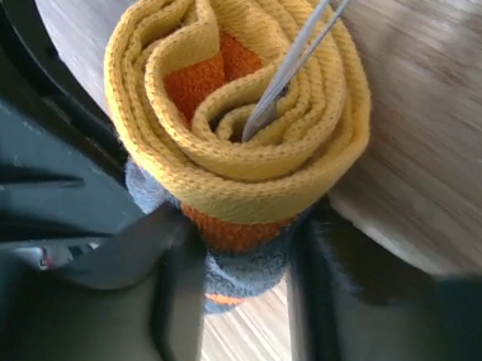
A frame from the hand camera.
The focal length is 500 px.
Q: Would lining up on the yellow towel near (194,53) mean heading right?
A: no
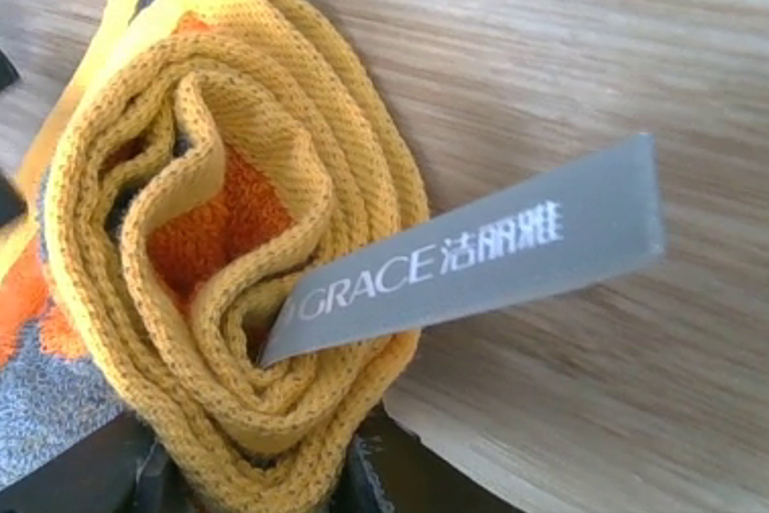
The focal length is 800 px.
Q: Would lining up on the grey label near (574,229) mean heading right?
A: yes
